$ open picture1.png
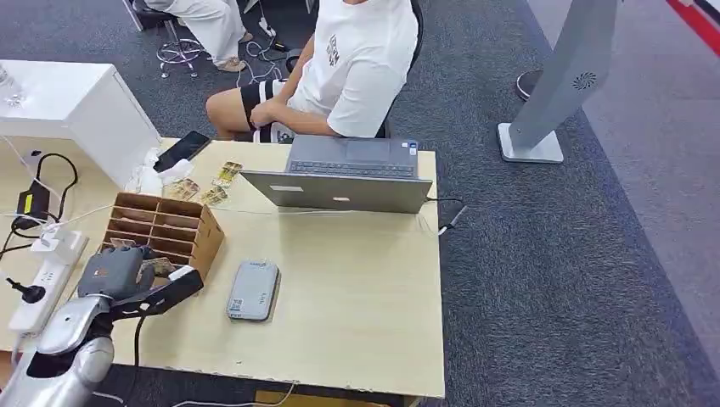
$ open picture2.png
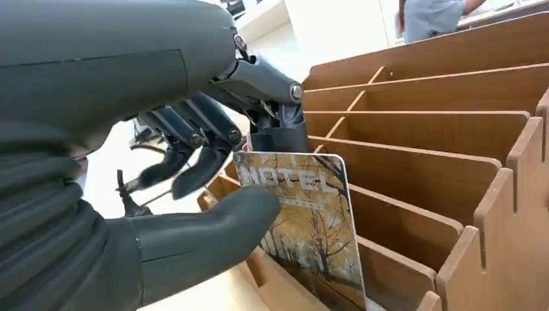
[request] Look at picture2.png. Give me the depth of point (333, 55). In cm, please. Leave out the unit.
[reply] 42.5
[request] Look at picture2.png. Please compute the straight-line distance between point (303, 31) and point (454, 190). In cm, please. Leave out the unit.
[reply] 34.3
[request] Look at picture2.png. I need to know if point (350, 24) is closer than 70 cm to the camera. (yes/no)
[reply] Yes
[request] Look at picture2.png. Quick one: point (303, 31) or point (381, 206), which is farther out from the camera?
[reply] point (303, 31)
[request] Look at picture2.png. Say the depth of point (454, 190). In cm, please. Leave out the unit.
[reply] 11.9
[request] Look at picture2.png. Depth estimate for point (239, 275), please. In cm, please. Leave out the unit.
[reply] 23.0
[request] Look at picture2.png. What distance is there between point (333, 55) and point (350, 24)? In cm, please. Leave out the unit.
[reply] 5.4
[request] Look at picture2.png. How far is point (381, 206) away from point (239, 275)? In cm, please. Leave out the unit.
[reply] 15.7
